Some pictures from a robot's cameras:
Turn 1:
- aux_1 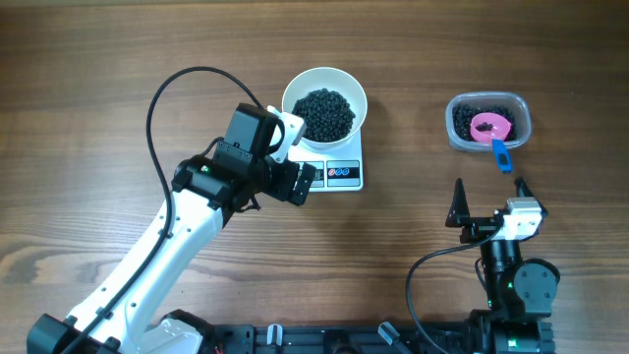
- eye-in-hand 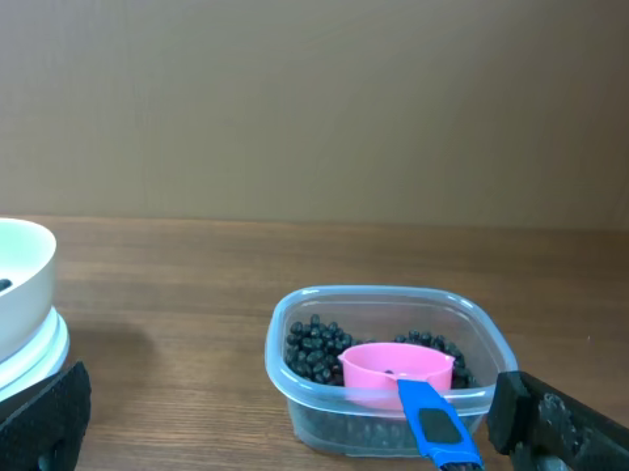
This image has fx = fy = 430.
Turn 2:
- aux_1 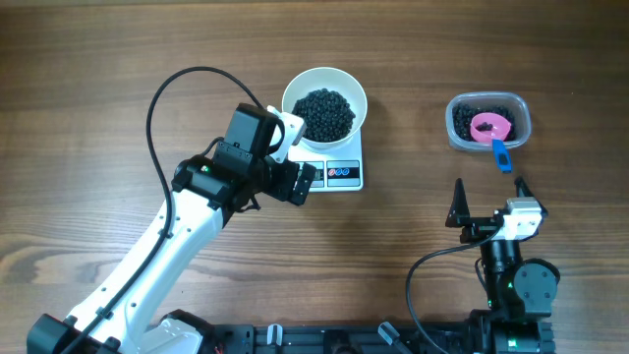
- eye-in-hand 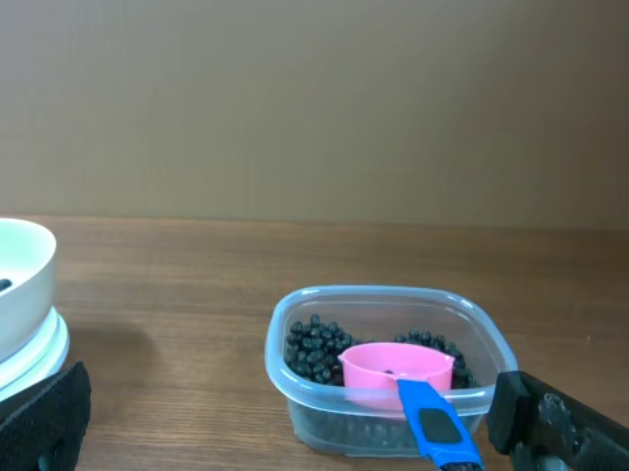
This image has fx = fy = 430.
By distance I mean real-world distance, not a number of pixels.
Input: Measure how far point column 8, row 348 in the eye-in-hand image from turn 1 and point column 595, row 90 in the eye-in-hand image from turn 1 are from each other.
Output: roughly 699 mm
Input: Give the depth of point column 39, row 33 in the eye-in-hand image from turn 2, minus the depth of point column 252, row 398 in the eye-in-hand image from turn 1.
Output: 189 mm
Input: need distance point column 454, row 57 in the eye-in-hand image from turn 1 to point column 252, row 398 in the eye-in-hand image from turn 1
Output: roughly 469 mm
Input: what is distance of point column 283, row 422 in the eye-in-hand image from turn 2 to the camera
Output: roughly 311 mm
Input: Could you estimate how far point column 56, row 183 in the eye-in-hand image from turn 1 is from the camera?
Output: roughly 604 mm
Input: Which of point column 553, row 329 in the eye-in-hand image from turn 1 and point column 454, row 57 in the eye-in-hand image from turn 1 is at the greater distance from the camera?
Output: point column 454, row 57 in the eye-in-hand image from turn 1
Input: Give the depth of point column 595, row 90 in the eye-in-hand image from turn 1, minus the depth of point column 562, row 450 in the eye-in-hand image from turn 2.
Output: 490 mm
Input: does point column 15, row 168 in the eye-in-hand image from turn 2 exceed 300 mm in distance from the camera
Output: yep
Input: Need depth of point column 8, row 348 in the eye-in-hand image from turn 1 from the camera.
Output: roughly 286 mm
